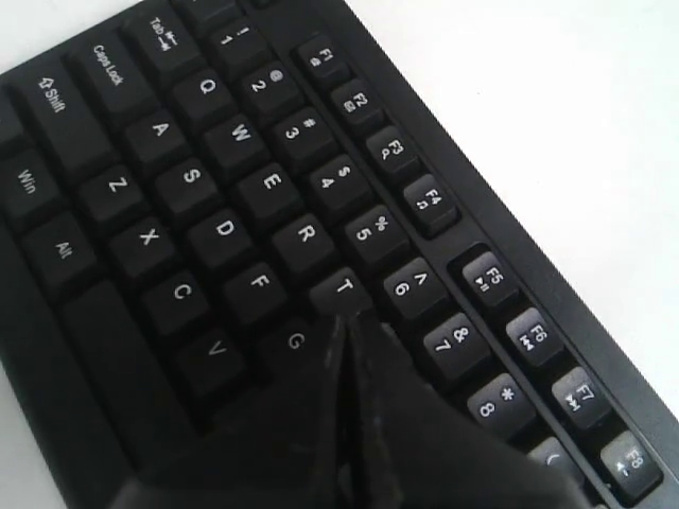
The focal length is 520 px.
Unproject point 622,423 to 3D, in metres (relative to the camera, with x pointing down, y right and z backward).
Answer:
(0.050, 0.075, -0.139)

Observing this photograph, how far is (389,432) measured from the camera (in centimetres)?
6.8

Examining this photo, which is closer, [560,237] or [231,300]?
[231,300]

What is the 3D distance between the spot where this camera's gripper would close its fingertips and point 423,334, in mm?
33

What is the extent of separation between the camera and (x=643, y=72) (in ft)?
0.653

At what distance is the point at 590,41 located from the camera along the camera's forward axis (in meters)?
0.202

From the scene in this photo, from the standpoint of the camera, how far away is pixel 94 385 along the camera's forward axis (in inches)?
5.55

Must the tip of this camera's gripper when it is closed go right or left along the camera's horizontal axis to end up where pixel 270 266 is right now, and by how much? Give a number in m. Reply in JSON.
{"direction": "left", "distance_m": 0.021}

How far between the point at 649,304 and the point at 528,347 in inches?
2.35

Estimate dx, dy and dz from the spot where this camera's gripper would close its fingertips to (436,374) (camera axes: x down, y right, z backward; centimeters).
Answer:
(0.5, 2.5, -2.1)

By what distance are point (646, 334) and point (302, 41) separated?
0.146 metres

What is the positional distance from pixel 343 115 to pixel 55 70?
9.0 cm

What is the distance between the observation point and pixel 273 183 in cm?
15.5

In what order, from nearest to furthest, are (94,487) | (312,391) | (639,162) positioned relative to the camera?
(312,391)
(94,487)
(639,162)

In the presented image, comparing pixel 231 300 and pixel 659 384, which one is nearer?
pixel 231 300

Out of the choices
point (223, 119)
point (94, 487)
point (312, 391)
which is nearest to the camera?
point (312, 391)

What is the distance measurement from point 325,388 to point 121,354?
0.268 ft

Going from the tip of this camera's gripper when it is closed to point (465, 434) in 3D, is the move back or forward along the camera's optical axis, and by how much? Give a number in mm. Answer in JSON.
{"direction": "back", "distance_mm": 52}

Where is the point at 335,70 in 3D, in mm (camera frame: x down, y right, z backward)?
(-51, -1, -166)

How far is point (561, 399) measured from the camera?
0.139 meters

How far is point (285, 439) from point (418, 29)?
17.5 cm

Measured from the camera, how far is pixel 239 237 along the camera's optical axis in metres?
0.150

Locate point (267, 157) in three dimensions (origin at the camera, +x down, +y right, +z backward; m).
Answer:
(-0.023, -0.022, -0.159)

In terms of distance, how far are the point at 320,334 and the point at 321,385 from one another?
0.021 m

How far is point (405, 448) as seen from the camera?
0.063 m

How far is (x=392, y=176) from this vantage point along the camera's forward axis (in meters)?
0.156

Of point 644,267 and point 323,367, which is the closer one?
point 323,367
